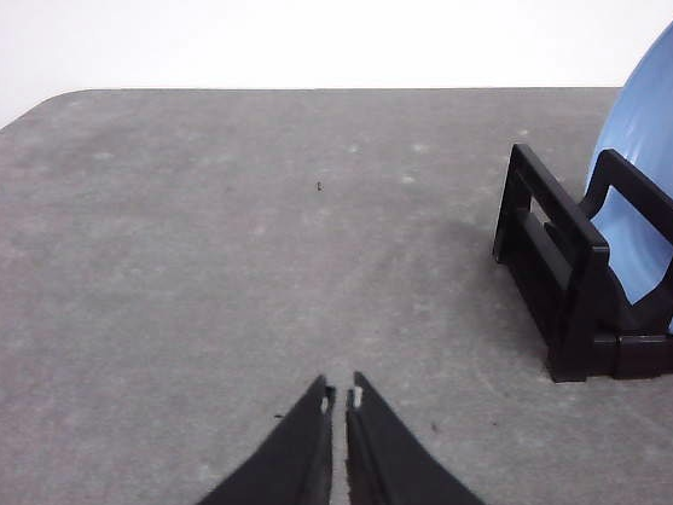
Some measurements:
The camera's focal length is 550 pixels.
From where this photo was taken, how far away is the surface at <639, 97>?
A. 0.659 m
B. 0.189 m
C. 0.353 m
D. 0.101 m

C

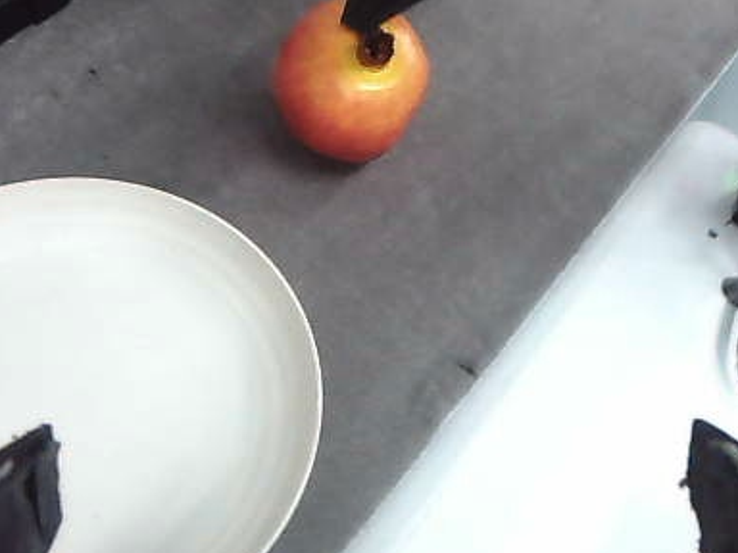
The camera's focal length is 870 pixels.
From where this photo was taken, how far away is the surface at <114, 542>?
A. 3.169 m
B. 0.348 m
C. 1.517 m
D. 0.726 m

B

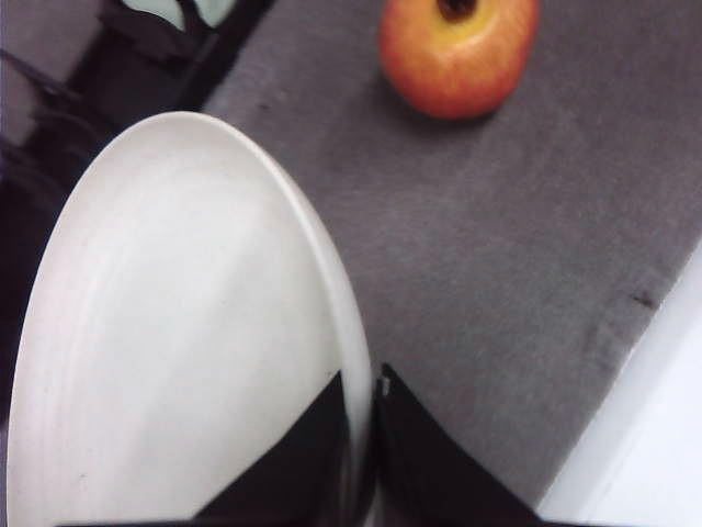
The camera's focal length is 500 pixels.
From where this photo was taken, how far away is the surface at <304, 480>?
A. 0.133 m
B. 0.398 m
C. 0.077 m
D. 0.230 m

C

